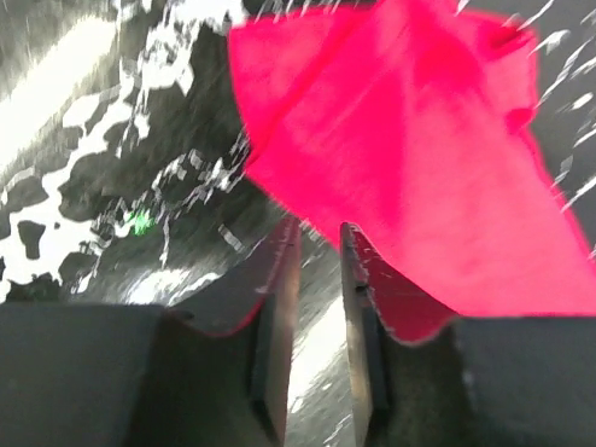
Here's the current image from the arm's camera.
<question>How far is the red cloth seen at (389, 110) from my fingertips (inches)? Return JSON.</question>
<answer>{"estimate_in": 3.1}</answer>
